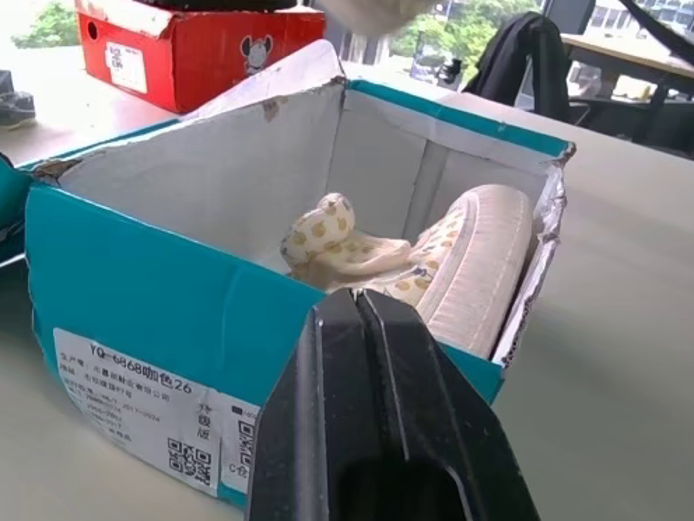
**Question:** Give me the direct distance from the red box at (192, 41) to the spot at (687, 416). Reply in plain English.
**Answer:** Best guess: 44.8 cm.

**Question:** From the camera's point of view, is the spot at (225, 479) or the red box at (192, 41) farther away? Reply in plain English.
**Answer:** The farther one is the red box at (192, 41).

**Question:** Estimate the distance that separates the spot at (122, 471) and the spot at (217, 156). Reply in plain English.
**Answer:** 12.5 cm or so.

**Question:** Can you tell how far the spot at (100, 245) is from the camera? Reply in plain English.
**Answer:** The camera is 14.0 cm from the spot at (100, 245).

